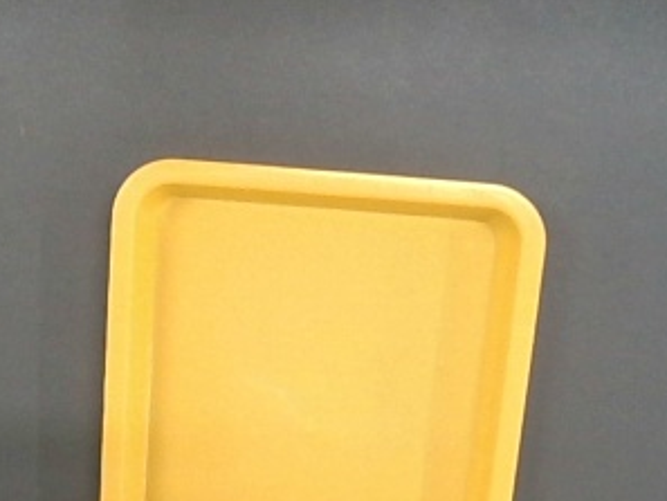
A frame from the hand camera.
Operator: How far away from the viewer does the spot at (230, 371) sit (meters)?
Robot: 0.562 m
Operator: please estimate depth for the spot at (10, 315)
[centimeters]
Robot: 55.5 cm
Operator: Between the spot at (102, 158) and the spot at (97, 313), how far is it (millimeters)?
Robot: 100 mm
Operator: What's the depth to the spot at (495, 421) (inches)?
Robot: 21.9 in
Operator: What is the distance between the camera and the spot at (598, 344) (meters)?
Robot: 0.576 m
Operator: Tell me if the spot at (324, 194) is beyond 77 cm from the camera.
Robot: no
